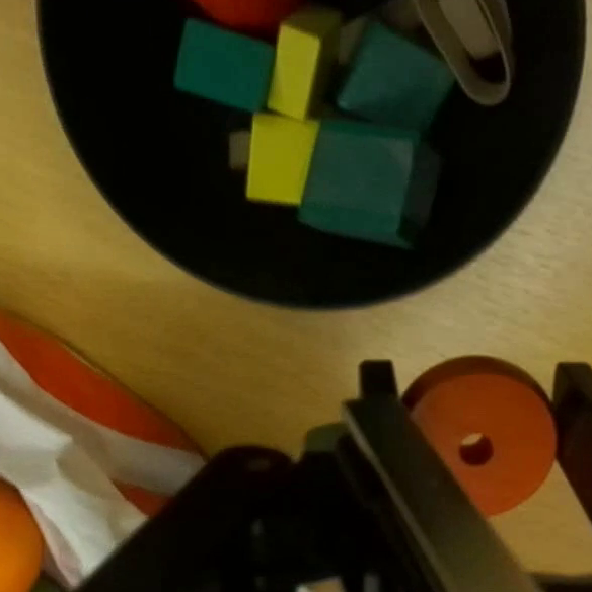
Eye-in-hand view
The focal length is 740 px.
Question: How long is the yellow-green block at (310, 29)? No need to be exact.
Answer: ~4 cm.

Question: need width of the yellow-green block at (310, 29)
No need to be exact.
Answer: ~2 cm.

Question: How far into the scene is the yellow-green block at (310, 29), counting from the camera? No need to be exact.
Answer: ~26 cm.

